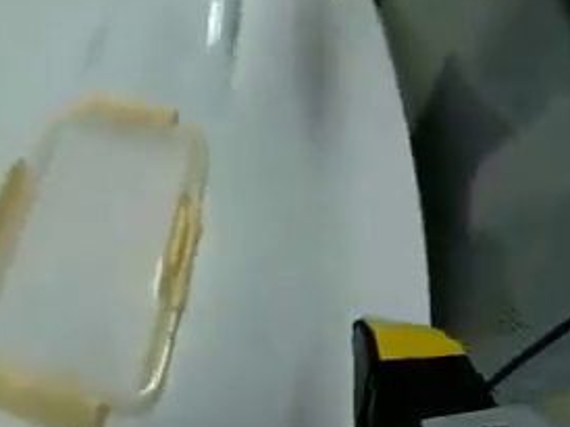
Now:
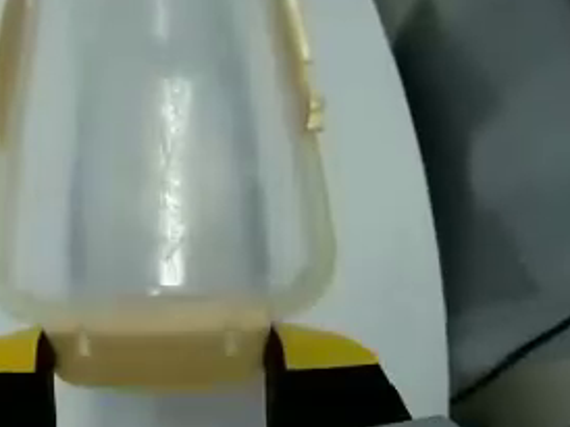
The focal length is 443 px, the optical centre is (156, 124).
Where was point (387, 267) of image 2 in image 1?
[371, 289]
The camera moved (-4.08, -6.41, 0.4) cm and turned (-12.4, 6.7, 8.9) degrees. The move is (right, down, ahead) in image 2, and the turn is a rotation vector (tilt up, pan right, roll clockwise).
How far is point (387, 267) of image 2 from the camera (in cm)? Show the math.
Same point in image 1: (371, 289)
Lens distortion: too large to triangulate
Estimated depth ~ 24.0 cm
